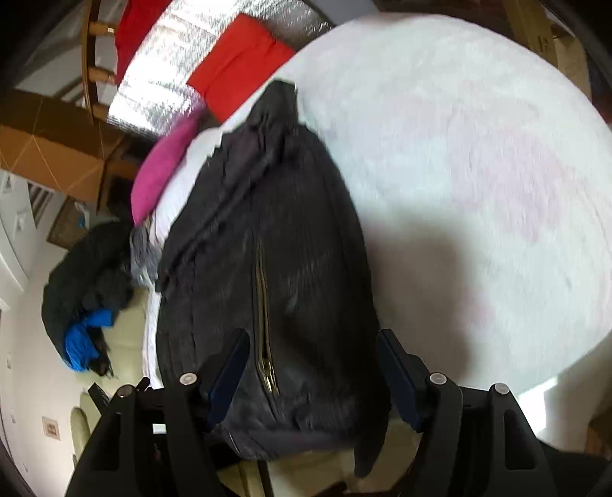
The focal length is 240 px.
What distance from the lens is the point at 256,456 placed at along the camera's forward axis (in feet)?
0.536

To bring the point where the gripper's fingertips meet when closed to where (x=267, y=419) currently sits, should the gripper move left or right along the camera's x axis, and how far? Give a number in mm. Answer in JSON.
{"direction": "left", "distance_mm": 34}

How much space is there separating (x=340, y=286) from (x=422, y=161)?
4.19 inches

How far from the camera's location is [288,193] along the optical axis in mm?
202

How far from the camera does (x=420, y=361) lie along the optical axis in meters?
0.083

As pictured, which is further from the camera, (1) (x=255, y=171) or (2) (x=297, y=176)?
(1) (x=255, y=171)

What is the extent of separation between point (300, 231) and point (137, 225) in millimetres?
979

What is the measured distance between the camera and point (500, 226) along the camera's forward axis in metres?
0.102

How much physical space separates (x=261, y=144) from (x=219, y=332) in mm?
220

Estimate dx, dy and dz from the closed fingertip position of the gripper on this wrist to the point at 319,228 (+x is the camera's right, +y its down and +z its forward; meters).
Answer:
(0.006, -0.065, 0.036)

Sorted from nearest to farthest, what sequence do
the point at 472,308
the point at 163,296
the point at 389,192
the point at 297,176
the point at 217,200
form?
the point at 472,308 → the point at 389,192 → the point at 297,176 → the point at 217,200 → the point at 163,296

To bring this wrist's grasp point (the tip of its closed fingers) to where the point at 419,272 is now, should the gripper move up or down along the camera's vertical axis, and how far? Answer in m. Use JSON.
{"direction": "up", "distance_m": 0.034}

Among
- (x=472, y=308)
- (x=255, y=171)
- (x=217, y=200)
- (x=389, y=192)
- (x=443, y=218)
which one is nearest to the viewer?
(x=472, y=308)

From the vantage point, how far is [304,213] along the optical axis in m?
0.179

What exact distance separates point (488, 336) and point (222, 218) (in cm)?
31.3

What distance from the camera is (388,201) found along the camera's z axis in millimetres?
158

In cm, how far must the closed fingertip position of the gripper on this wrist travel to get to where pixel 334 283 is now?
3.6

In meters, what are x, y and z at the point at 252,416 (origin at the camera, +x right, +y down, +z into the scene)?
(-0.048, 0.123, 0.163)

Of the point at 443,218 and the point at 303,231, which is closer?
the point at 443,218

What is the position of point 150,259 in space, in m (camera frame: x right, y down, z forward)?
(-0.674, -0.042, 0.830)

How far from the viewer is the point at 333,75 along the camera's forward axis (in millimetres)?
266

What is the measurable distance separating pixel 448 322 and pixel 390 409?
0.214 ft

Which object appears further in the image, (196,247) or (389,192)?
(196,247)

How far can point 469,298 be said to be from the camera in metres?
0.110

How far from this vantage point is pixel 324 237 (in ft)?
0.524

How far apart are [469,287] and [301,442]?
0.153 meters

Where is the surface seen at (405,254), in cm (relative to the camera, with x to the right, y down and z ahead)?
(6.2, -1.0, 14.5)
